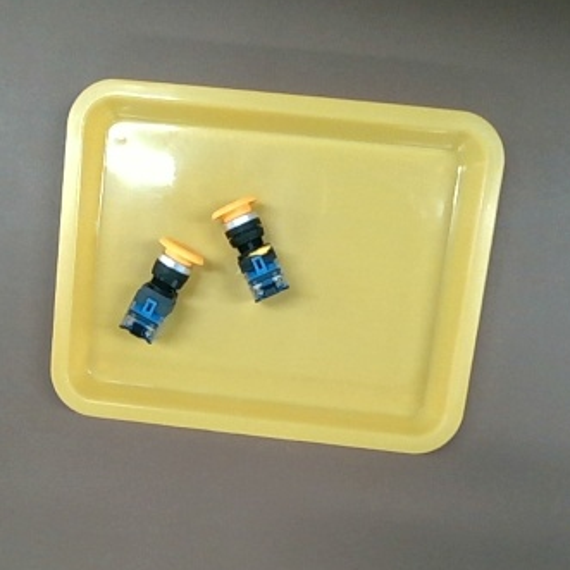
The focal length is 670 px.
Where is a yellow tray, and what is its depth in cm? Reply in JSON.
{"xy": [376, 193], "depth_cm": 53.4}
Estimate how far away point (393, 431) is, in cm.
54.6
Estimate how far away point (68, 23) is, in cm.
53.2
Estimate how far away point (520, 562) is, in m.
0.569
